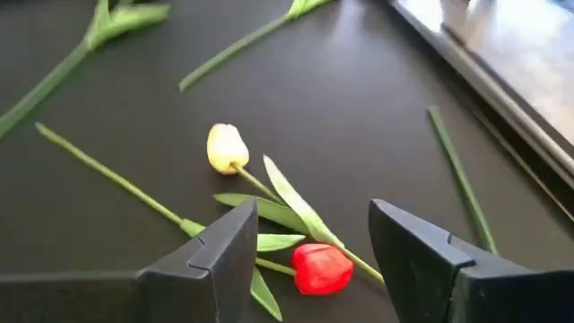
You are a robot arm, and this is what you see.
Would moving the gripper right in the camera's view bring it closer to the cream tulip located at [228, 152]?
no
If this photo were mirrored horizontally, would the cream tulip located at [228, 152] appear to the left or right of the dark red tulip located at [321, 265]?
right
Looking from the bottom of the picture upward, is the leaf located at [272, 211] seen later than the cream tulip located at [228, 152]?
no
